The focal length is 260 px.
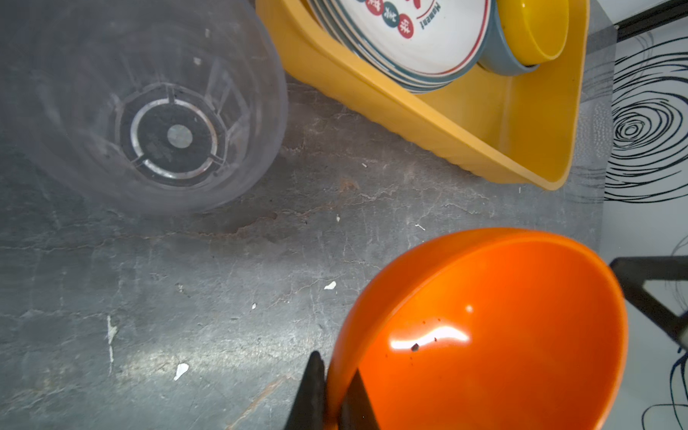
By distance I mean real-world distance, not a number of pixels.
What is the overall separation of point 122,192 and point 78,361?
91 mm

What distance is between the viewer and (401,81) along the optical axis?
0.660 ft

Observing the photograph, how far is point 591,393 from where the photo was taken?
113 mm

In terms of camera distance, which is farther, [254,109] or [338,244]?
[338,244]

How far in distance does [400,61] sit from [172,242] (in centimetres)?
20.1

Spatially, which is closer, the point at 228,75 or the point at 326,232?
the point at 228,75

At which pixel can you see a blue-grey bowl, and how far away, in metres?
(498, 59), 0.276 metres

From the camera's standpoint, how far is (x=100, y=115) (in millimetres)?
138

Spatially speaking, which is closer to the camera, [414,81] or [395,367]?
[395,367]

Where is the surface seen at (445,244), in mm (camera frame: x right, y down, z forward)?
(32, 9, 82)

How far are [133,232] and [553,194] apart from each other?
1.815 feet

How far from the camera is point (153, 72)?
150mm

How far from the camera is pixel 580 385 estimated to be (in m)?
0.115

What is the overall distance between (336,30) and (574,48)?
30.6cm

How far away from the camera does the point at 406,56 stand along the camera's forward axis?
0.677 feet

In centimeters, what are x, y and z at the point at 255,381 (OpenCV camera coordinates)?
(-6.6, 11.6, 18.7)

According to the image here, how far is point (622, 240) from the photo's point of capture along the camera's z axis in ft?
1.865

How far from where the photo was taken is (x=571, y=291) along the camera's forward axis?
10.9 cm
